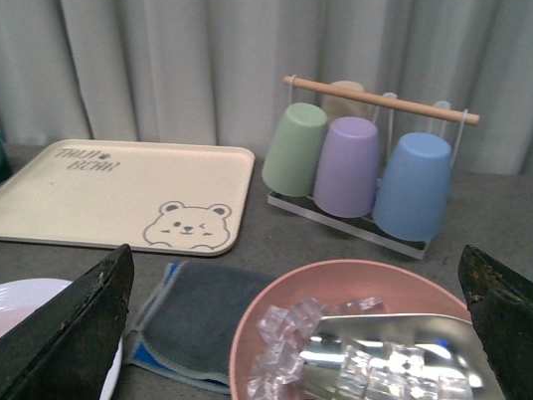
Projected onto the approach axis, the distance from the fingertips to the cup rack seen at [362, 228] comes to 335 mm.
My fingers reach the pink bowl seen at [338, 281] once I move 66 mm to the right, 201 mm down and 183 mm forward.
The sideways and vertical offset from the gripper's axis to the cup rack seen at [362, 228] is 131 mm to the right and 262 mm down.
